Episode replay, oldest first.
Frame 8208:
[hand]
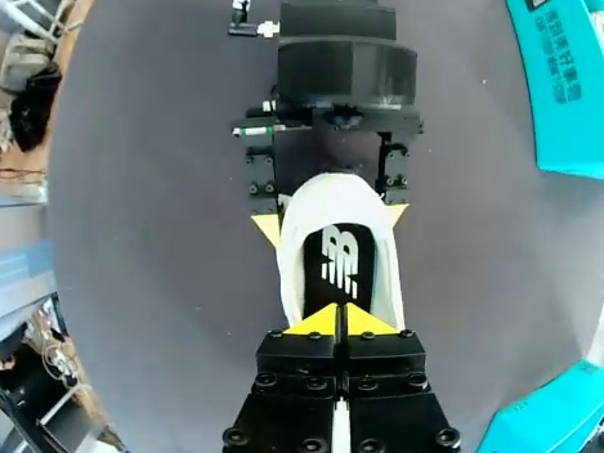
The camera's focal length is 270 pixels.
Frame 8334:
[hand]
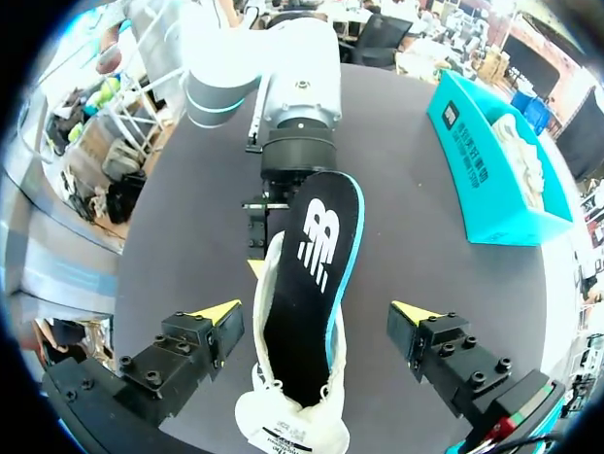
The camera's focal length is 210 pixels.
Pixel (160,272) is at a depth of 10.8 inches.
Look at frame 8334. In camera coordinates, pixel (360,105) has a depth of 15.7 inches.
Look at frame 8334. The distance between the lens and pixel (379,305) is 9.6 inches.
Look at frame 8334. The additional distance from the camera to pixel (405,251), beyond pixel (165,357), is 8.7 inches.
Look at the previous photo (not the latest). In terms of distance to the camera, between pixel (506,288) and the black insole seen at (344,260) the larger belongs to pixel (506,288).
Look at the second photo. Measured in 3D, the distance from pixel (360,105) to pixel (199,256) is 17.7 inches.
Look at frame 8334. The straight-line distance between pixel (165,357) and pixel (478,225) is 15.3 inches.
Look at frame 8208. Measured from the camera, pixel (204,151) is 9.4 inches away.
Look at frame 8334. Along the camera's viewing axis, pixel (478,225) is 9.5 inches out.
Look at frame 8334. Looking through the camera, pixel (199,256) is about 11.1 inches away.
